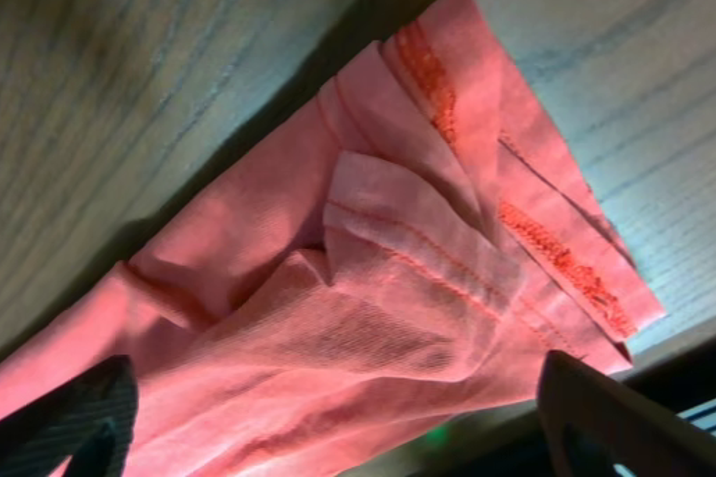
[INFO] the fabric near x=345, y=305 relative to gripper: Right by 0 cm, up by 0 cm and forward by 3 cm
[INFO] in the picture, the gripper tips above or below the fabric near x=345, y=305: Below
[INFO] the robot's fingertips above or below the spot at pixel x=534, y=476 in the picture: Above
